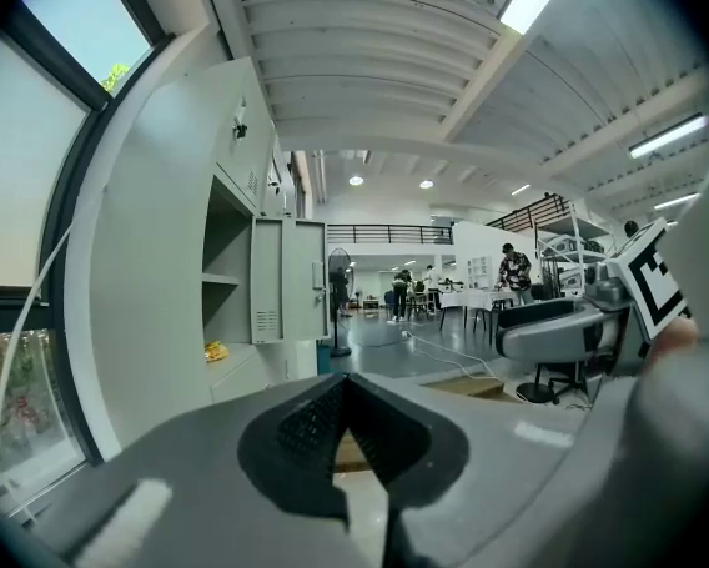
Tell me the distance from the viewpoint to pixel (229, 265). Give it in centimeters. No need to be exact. 54
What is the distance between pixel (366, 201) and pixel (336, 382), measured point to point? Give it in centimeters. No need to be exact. 599
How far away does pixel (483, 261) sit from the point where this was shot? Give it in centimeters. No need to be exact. 568
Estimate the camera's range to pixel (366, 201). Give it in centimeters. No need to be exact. 549
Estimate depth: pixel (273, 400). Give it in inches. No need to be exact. 3
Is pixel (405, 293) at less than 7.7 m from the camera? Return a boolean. True
